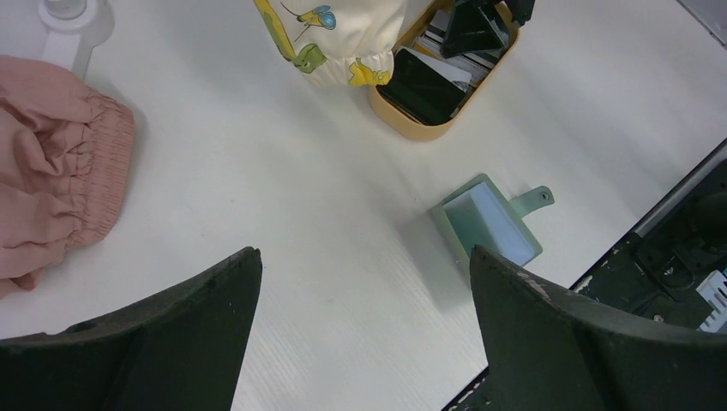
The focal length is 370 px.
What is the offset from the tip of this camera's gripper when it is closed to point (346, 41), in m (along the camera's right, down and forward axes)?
(-0.014, -0.131, 0.102)

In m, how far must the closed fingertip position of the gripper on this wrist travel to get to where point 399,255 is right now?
0.228

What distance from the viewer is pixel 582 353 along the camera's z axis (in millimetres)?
70

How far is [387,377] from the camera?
34.4cm

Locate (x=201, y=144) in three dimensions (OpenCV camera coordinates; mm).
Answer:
(-172, -64, 378)

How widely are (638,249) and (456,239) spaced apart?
202mm

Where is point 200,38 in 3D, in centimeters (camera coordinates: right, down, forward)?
(-18.7, -18.7, 40.6)

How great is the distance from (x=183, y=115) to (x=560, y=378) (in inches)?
16.01

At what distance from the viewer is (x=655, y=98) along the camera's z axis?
45.6 centimetres

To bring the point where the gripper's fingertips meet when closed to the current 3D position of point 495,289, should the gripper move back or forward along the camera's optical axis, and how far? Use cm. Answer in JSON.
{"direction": "back", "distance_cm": 3.2}

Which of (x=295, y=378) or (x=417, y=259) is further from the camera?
(x=417, y=259)

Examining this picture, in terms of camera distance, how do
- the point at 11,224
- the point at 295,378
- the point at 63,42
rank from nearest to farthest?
the point at 11,224 → the point at 295,378 → the point at 63,42

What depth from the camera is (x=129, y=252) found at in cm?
34.4

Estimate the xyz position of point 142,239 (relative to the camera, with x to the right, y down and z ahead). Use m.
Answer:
(-0.215, 0.031, 0.349)

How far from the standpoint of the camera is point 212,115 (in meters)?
0.386

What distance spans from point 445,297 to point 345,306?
0.100m

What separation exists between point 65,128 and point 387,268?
30.9 cm

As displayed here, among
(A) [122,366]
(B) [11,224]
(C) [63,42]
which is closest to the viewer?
(A) [122,366]

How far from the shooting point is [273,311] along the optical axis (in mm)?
347

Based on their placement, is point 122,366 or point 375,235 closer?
point 122,366

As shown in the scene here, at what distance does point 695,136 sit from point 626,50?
0.136 metres

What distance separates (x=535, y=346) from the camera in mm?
90

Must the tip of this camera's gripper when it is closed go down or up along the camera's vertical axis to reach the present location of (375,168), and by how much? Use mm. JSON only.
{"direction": "up", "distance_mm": 59}

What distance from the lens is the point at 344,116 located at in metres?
0.403

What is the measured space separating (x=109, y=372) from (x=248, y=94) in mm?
377

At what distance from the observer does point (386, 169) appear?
39.4 centimetres

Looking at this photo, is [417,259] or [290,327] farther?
[417,259]
